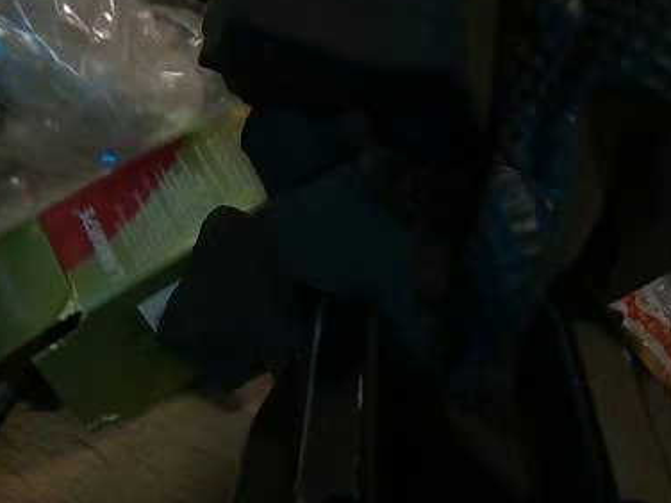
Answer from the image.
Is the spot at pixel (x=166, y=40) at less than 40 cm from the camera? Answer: Yes.
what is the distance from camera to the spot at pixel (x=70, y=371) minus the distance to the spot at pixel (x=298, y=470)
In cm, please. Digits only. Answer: 8.3
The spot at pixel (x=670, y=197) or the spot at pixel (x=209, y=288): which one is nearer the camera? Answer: spot at pixel (x=670, y=197)
